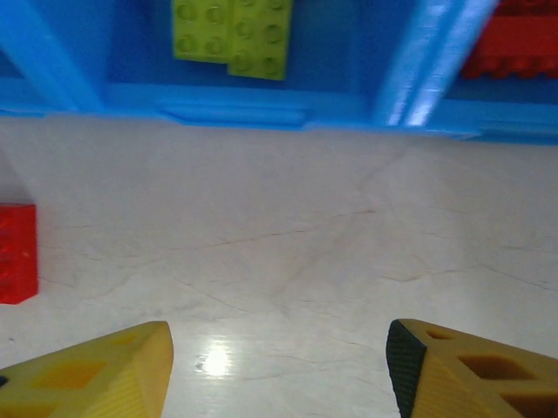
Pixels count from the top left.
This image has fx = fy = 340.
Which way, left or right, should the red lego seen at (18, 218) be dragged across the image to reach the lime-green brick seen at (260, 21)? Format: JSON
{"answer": "right"}
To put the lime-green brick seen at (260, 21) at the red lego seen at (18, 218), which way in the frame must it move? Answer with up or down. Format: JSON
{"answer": "down"}
